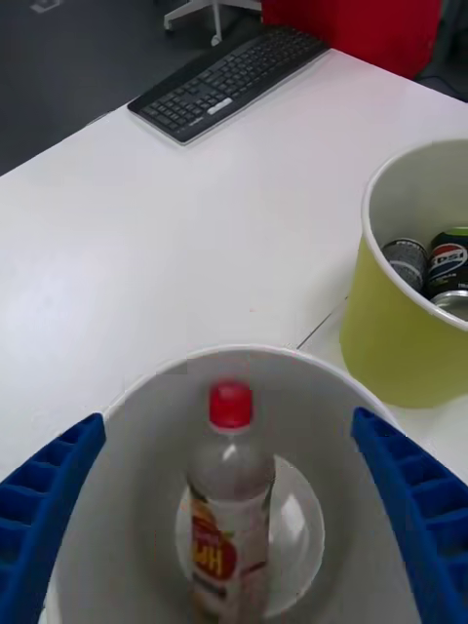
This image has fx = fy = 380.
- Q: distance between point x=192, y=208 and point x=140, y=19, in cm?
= 294
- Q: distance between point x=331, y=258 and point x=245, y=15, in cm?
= 285
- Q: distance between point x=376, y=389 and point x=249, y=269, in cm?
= 24
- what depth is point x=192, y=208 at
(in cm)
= 62
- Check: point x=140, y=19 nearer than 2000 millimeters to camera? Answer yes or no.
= no
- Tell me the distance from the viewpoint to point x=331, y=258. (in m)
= 0.55
